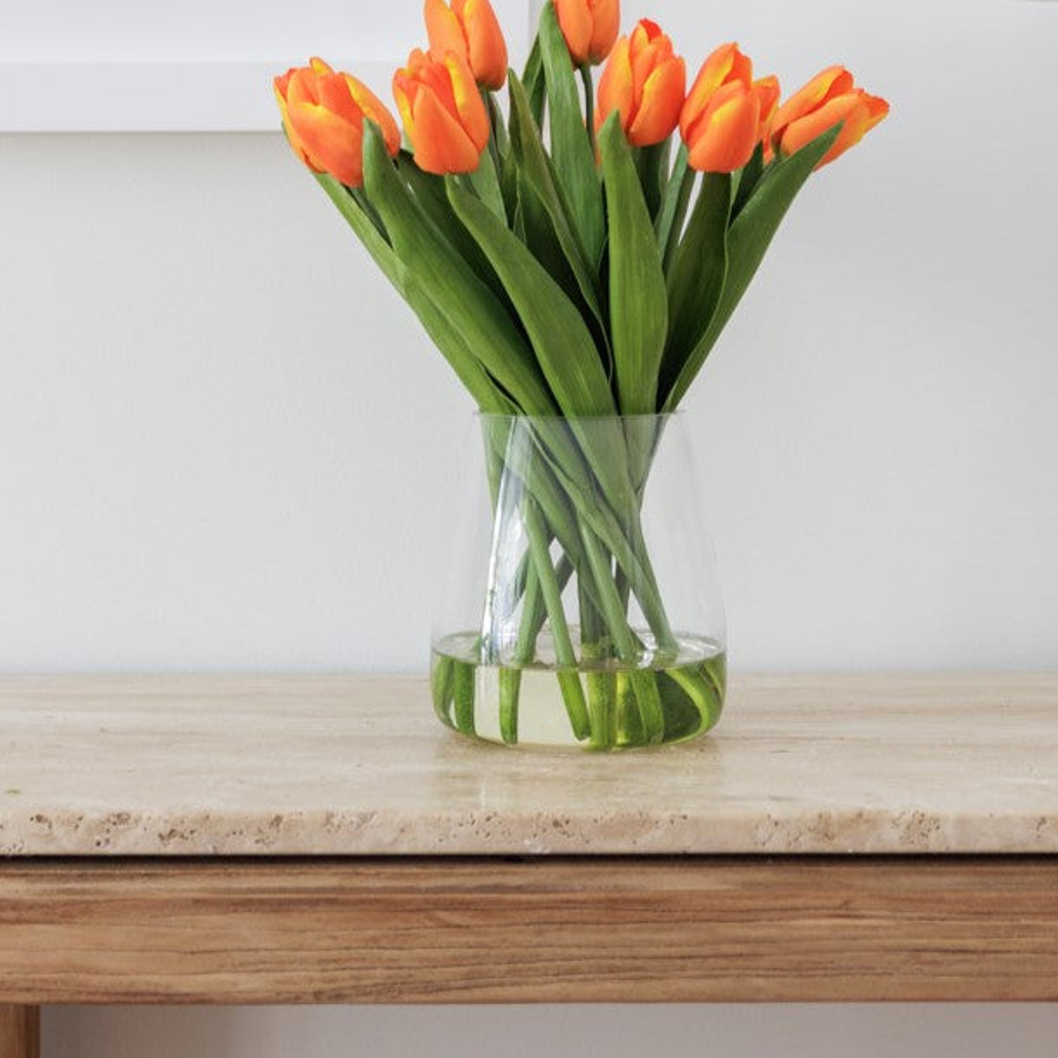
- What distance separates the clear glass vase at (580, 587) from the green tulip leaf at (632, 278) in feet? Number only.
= 0.5
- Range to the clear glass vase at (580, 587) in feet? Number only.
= 4.8
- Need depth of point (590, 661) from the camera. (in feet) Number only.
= 4.8
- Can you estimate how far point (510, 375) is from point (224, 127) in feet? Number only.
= 1.0
